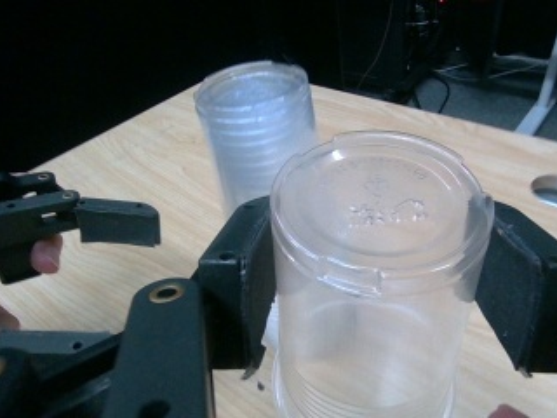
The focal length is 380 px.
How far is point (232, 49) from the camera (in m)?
1.244
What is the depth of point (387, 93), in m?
1.729
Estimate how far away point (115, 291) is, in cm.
31.8
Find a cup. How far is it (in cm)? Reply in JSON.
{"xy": [253, 100], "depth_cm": 15.0}
